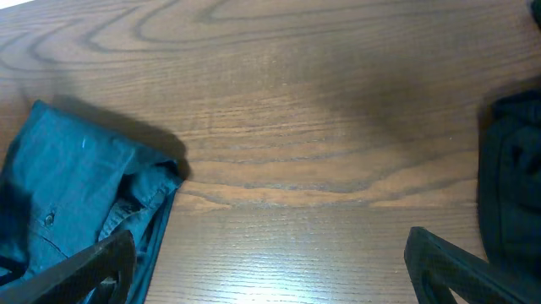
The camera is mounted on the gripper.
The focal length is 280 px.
Compare the shorts near (77,186) and the dark garment near (511,186): which is nearer the fingertips? In the comparison of the shorts near (77,186) and the dark garment near (511,186), the gripper's nearest is the dark garment.
